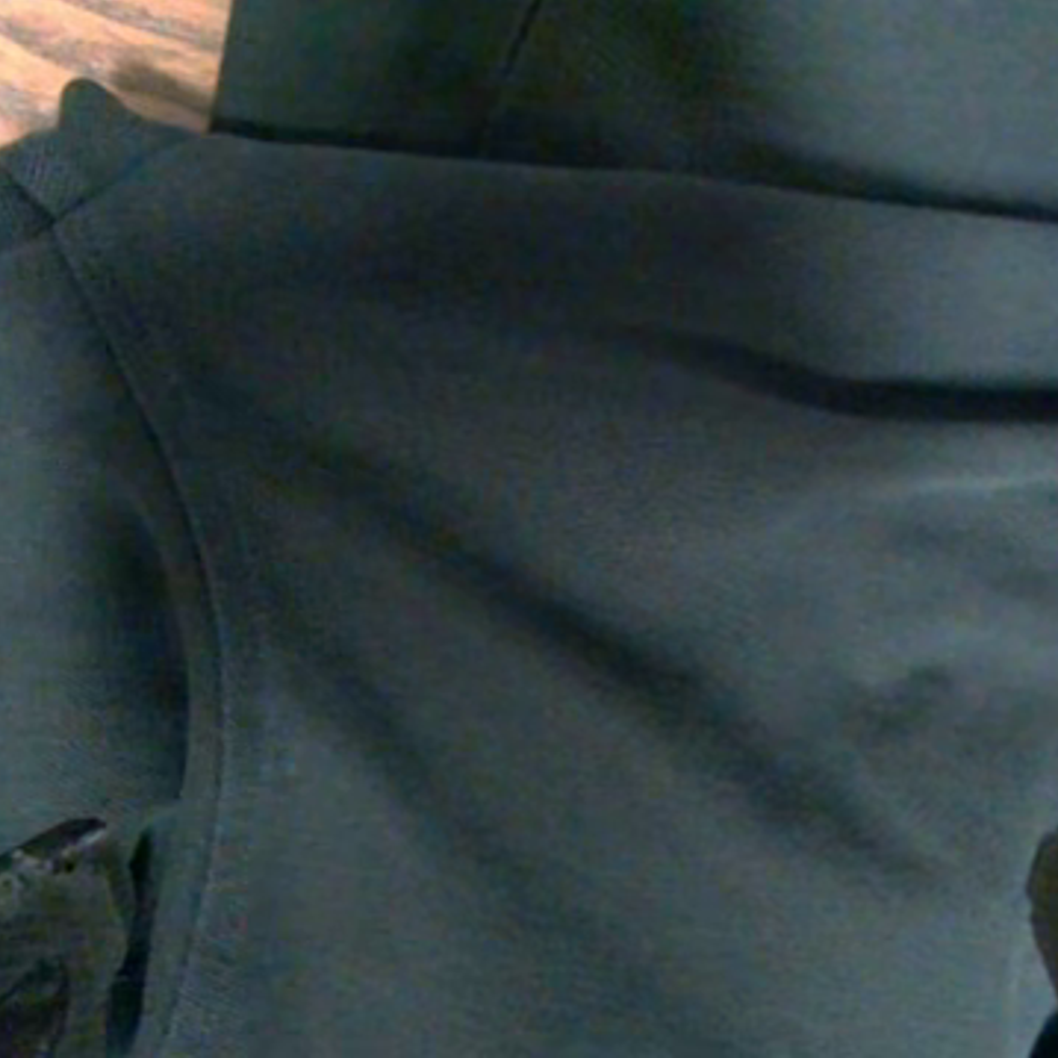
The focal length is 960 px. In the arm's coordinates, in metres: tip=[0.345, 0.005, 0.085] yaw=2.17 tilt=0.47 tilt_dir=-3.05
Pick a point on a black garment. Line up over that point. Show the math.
Black garment: at (573, 546)
Where the gripper would land: (462, 675)
Gap right in the picture: about 0.022 m
Gap up in the picture: about 0.025 m
Picture right, in the arm's axes = (cos(yaw), sin(yaw)) = (cos(2.17), sin(2.17)) = (-0.564, 0.826)
Picture up, in the arm's axes = (-sin(yaw), cos(yaw)) = (-0.826, -0.564)
Move = gap right * picture right + gap up * picture up = 0.022 * (-0.564, 0.826) + 0.025 * (-0.826, -0.564) = (-0.033, 0.004) m
Target = tip + move = (0.345, 0.005) + (-0.033, 0.004) = (0.312, 0.009) m
Length of the move = sqrt((-0.033)^2 + 0.004^2) = 0.033 m
Lined up before the move (within 0.02 m)? 0.033 >= 0.02, so no
